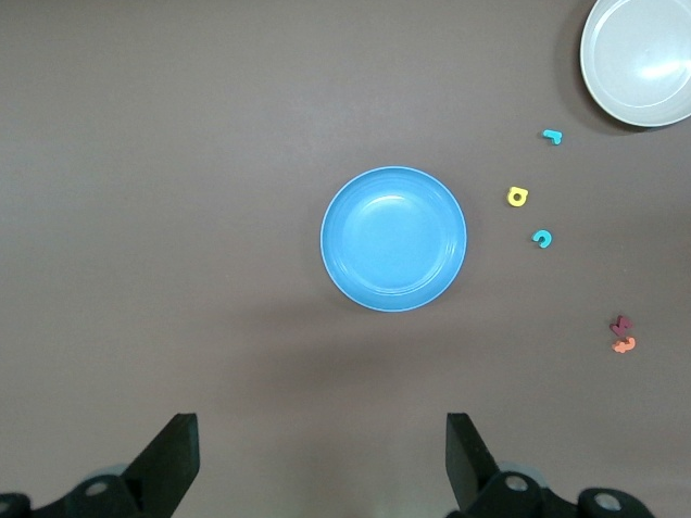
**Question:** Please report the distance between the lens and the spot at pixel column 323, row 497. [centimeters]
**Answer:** approximately 65 centimeters

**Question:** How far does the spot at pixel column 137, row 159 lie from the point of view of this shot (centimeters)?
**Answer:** approximately 58 centimeters

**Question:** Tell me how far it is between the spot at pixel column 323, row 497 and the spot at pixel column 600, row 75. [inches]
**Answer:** approximately 29 inches

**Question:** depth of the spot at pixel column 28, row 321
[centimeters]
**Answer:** approximately 62 centimeters

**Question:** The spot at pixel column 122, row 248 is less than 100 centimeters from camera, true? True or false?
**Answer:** true

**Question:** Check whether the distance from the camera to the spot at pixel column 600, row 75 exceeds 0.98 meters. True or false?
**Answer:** false

